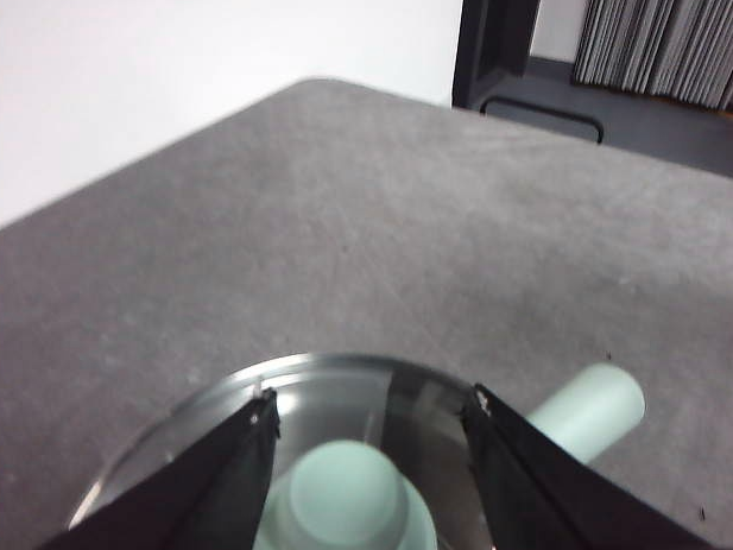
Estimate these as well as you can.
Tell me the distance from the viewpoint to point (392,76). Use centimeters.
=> 108.4cm
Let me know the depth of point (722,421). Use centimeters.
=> 37.5cm
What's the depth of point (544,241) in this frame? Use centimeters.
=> 53.2cm
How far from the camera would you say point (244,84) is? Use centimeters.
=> 72.3cm
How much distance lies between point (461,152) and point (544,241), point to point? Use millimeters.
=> 190mm
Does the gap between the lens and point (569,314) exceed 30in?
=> No
